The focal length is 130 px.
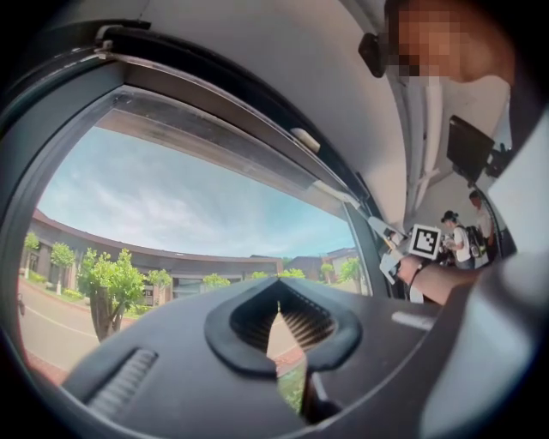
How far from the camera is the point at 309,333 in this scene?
7.1cm

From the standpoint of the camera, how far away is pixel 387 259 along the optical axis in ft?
0.843

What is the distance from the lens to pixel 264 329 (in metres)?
0.081

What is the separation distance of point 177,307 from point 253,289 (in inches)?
1.94

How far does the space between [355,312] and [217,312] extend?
0.074m

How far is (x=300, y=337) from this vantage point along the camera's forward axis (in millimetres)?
79

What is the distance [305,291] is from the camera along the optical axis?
8.1cm

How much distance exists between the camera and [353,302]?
6.3 centimetres

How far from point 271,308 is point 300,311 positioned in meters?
0.026

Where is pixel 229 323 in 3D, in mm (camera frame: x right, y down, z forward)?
(-21, 51, 50)

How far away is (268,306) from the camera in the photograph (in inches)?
3.43

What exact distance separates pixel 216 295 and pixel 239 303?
1.9 centimetres

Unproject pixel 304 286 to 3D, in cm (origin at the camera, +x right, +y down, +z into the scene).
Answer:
(2.1, 5.0, 8.7)

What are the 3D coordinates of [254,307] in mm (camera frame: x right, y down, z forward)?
(-13, 58, 74)

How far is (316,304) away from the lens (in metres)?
0.066

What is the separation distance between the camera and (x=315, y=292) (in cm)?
7.8
